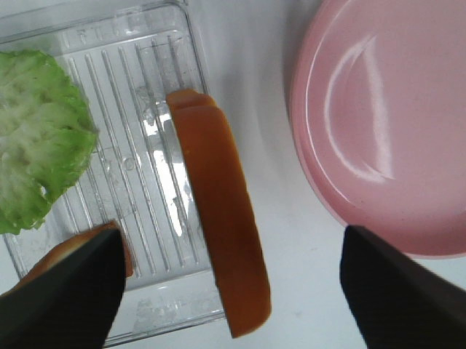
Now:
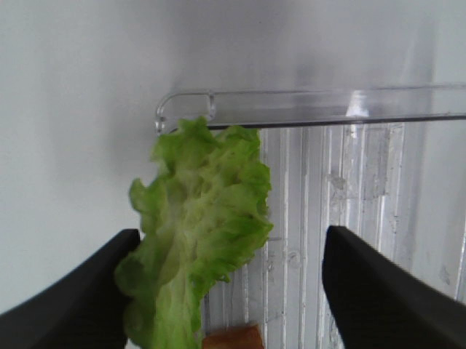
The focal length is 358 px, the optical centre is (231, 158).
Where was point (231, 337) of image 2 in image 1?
[93, 232]
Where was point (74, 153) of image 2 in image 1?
out of view
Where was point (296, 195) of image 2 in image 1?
[114, 110]
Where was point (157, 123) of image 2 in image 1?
out of view
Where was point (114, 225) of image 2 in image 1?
out of view
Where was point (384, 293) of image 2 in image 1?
on the gripper
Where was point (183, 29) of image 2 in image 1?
out of view
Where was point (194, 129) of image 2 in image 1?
out of view
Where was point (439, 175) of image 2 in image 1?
[231, 73]
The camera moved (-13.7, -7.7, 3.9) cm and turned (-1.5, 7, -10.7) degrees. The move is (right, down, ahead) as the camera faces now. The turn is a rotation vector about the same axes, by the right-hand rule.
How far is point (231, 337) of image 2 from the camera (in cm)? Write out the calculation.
In image 1: (93, 232)
Lens distortion: small
With the camera's turn undone = (93, 232) rotated by (1.5, -7, 10.7) degrees = (30, 194)
Parallax in x = 30 - 231 = -201 px
Pixels from centre = 30 - 231 = -201 px
Depth = (focal length * move right - pixels from centre * move ahead) / parallax = (358 * (-13.7) - (-201) * 3.9) / (-201) = (-4904.6 - (-783.9)) / (-201) = -4120.7 / (-201) = 20.5 cm
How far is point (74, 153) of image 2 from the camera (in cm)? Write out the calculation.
In image 1: out of view, so can't triangulate
Depth: about 17.3 cm
